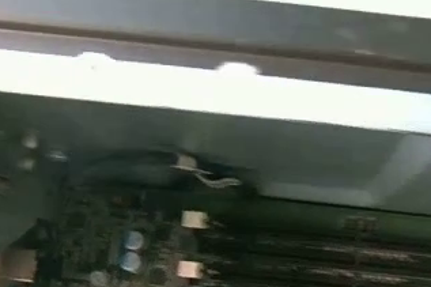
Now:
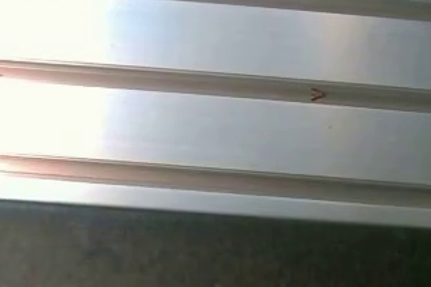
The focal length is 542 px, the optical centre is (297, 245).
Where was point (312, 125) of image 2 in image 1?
hidden
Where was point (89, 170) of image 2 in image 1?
hidden
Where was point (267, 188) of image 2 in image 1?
hidden
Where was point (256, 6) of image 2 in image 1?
out of view
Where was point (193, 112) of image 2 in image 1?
hidden
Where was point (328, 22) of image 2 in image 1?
out of view
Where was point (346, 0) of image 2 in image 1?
out of view
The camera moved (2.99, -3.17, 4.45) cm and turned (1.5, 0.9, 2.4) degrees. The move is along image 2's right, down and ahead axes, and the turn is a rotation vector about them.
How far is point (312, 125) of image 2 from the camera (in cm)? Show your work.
Match in image 1: hidden, so can't triangulate
Depth ≈ 22.1 cm
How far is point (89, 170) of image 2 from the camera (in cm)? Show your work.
Match in image 1: hidden, so can't triangulate
Depth ≈ 21.7 cm
